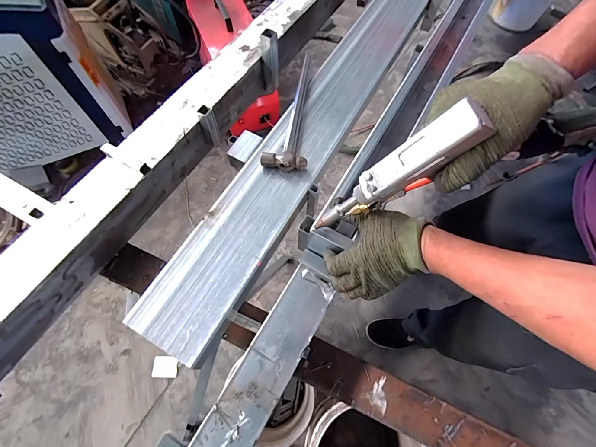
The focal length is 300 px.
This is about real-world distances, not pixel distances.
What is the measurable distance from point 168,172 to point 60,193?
1.020 m

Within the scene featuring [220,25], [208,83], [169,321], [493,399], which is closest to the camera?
[169,321]

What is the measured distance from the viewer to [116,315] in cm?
116.2

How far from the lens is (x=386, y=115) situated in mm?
545

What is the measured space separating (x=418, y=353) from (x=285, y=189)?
911mm

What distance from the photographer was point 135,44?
4.409 feet

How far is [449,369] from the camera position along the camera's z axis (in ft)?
3.770

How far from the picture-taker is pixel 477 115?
0.262 metres

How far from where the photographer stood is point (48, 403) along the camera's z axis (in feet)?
3.370

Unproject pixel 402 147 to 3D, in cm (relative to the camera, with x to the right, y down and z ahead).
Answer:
(10.8, -7.9, 31.4)

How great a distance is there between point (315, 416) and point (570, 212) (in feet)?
2.632

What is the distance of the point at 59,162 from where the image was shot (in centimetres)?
132.4

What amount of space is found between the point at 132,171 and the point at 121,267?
196 millimetres

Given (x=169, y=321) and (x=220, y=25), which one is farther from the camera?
(x=220, y=25)

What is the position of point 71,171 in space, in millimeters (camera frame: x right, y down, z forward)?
(-1014, -231, 1359)

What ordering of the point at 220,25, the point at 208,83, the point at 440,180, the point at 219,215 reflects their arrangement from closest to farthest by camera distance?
the point at 440,180
the point at 219,215
the point at 208,83
the point at 220,25

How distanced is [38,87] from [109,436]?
1.212m

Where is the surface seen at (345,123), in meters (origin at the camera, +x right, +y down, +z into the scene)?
(0.110, -0.232, 0.705)

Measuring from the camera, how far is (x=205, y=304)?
520 mm

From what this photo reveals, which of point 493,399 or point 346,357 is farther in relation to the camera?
point 493,399

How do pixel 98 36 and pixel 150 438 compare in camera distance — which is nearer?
pixel 150 438

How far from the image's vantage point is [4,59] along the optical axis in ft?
3.095

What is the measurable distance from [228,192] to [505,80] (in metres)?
0.478
